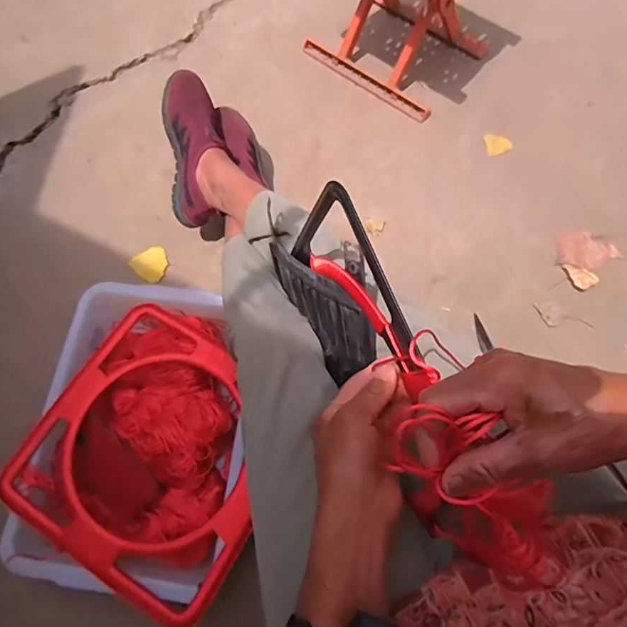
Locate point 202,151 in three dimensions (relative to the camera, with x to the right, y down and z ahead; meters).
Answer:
(-0.180, -0.264, 0.762)

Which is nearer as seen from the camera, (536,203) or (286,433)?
(286,433)

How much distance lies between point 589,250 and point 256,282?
2.178ft

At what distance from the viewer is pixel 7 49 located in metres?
1.074

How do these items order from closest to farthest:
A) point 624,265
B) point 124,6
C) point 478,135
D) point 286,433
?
1. point 286,433
2. point 624,265
3. point 478,135
4. point 124,6

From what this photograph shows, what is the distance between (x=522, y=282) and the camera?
876mm

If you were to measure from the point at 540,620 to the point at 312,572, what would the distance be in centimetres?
14.0

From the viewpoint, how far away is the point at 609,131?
101.2 cm

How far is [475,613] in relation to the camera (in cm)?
31.8

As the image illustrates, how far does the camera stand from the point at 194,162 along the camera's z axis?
2.523 feet

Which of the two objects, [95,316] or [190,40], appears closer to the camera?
[95,316]

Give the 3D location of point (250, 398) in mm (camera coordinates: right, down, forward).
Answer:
(-64, 85, 485)

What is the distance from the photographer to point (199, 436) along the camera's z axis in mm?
694

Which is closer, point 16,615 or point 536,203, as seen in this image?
point 16,615

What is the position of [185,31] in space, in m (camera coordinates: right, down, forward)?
(-0.301, -0.662, 1.093)

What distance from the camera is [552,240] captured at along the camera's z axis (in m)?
0.913

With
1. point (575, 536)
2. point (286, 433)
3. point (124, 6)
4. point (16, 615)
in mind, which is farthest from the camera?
point (124, 6)

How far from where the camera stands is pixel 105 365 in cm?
77.0

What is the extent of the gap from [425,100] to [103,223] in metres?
0.713

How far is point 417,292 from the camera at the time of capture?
0.863m

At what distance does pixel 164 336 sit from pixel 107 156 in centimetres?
44.9

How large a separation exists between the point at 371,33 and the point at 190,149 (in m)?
0.613

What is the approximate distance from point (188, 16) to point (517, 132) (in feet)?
2.616
